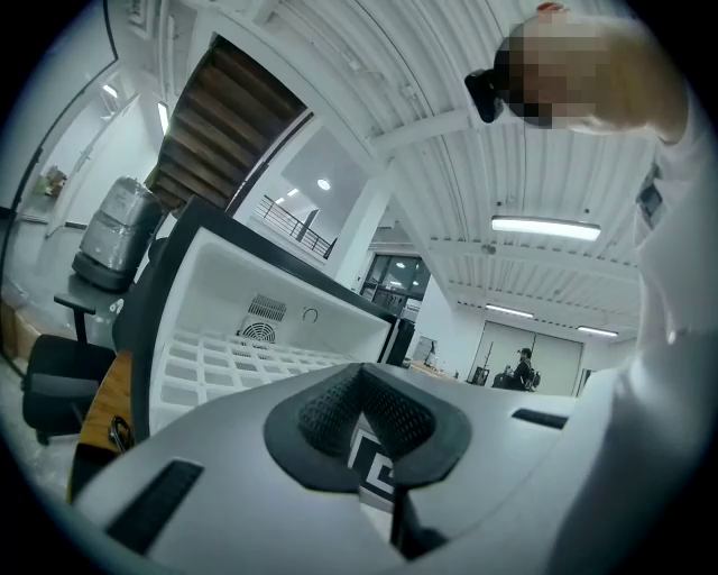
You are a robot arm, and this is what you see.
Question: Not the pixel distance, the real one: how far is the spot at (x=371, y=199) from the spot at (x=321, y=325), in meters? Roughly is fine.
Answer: 1.47m

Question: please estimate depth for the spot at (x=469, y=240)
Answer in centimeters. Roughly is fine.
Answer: 237cm

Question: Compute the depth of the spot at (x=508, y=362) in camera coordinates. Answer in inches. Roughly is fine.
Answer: 151in

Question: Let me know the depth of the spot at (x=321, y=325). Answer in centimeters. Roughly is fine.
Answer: 48cm

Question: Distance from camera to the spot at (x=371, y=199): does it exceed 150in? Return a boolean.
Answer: false

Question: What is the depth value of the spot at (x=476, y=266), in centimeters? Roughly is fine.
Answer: 293cm

